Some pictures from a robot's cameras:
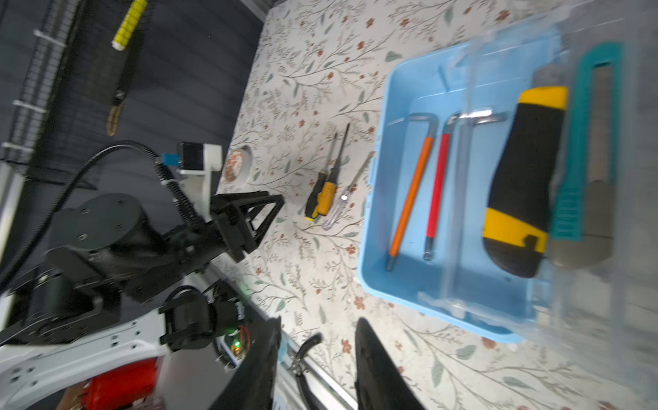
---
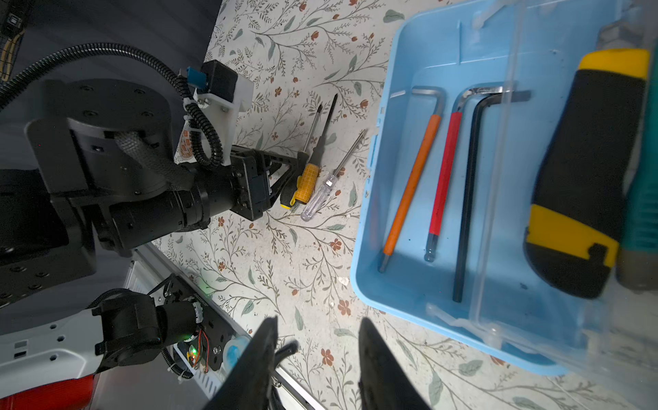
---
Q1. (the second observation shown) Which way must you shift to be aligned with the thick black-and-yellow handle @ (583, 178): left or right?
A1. right

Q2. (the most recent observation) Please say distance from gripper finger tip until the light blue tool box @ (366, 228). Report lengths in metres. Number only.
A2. 0.143

